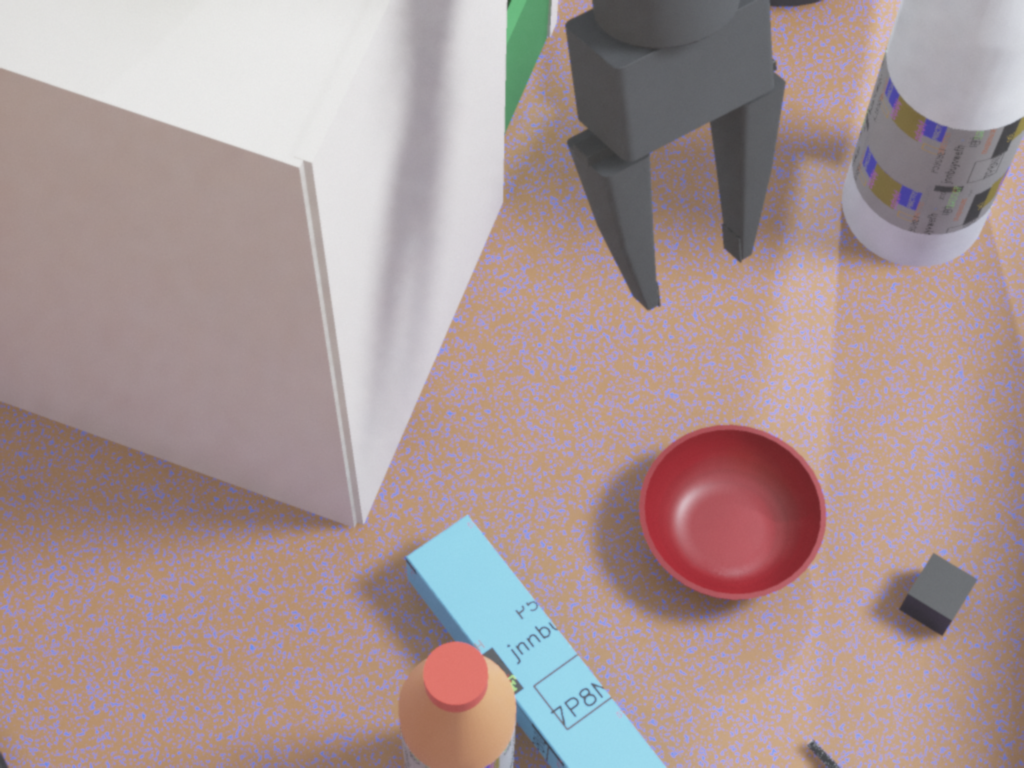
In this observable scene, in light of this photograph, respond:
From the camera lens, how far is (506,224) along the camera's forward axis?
1.271 m

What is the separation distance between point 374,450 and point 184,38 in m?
0.349

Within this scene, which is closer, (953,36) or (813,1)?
(953,36)

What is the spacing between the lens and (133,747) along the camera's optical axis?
1131mm

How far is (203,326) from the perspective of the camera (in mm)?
1006

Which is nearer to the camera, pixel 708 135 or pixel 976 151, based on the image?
pixel 976 151

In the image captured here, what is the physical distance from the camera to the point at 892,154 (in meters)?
1.174

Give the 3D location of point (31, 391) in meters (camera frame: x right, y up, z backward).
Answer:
(-0.272, -0.004, -1.181)

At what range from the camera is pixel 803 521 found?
1.174 m

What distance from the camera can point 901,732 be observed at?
114.0 centimetres

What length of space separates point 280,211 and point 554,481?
0.377 metres

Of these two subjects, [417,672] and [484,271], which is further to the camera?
[484,271]

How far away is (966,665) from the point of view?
1157 millimetres

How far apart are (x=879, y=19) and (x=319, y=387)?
51.4 cm

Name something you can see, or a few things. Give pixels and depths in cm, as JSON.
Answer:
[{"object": "bottle", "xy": [457, 711], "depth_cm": 96.8}]

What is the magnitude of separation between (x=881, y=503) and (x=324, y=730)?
1.120ft

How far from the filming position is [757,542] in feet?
3.877

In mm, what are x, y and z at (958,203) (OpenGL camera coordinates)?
(255, 103, -1194)
